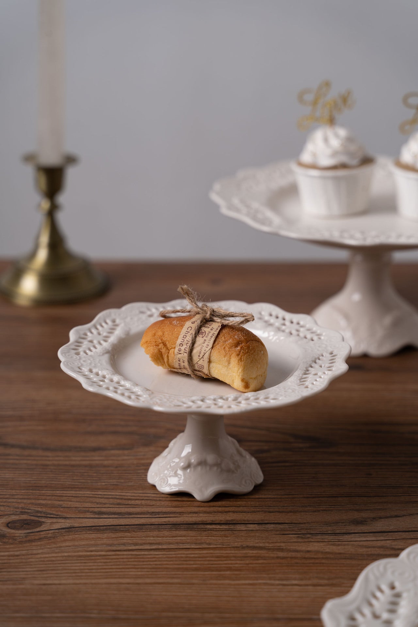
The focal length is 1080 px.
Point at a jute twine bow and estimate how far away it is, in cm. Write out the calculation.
Pixel: (203, 318)
Endpoints: (161, 316), (252, 315)
Apparent size = sqrt((252 - 161)**2 + (316 - 315)**2) = 91 px
Actual size ~ 6.6 cm
Depth = focal length * actual size / apparent size = 1080 * 6.6 / 91 = 78.3 cm
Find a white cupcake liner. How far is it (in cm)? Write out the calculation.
Pixel: (333, 190)
Endpoints: (298, 189), (370, 188)
Apparent size = sqrt((370 - 298)**2 + (189 - 188)**2) = 72 px
Actual size ~ 6.6 cm
Depth = focal length * actual size / apparent size = 1080 * 6.6 / 72 = 99.0 cm
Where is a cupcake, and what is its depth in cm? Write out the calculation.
Pixel: (333, 173)
Endpoints: (330, 125), (336, 217)
Apparent size = sqrt((336 - 330)**2 + (217 - 125)**2) = 92 px
Actual size ~ 8.5 cm
Depth = focal length * actual size / apparent size = 1080 * 8.5 / 92 = 99.8 cm
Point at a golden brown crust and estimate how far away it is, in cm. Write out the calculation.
Pixel: (224, 357)
Endpoints: (143, 333), (266, 367)
Apparent size = sqrt((266 - 143)**2 + (367 - 333)**2) = 128 px
Actual size ~ 8.7 cm
Depth = focal length * actual size / apparent size = 1080 * 8.7 / 128 = 73.4 cm
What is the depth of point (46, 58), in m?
1.088
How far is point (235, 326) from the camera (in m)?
0.761
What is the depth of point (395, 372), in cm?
95.4
